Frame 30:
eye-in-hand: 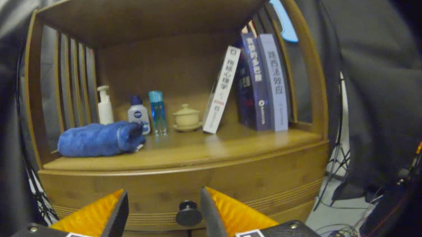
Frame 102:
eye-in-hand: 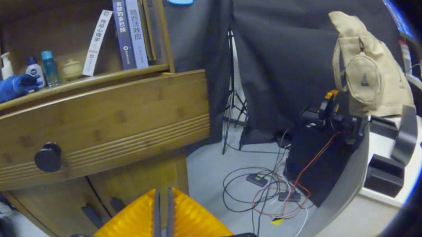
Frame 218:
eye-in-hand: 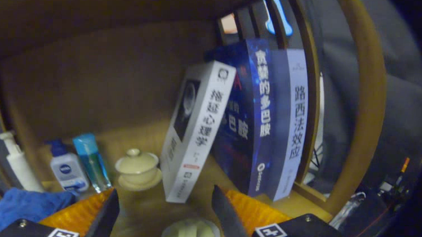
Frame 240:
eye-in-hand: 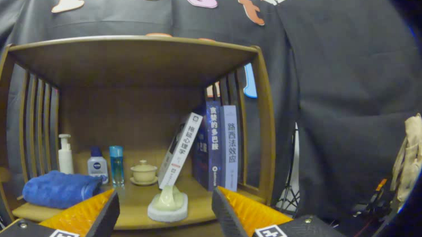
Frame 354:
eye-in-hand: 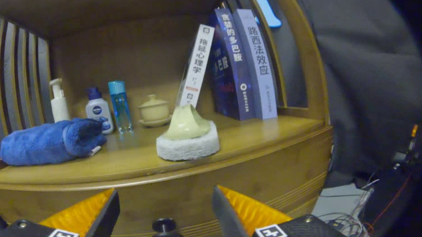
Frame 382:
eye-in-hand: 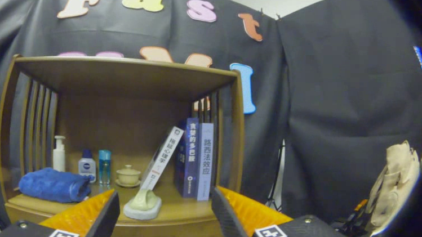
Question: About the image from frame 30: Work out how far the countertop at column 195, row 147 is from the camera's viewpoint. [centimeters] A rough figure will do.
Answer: ~34cm

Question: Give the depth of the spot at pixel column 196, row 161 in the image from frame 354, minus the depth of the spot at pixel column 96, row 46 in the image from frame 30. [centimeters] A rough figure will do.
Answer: -32cm

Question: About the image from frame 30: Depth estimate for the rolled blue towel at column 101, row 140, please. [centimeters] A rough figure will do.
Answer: ~29cm

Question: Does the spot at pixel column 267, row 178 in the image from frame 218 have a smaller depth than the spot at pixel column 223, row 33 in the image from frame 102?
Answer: yes

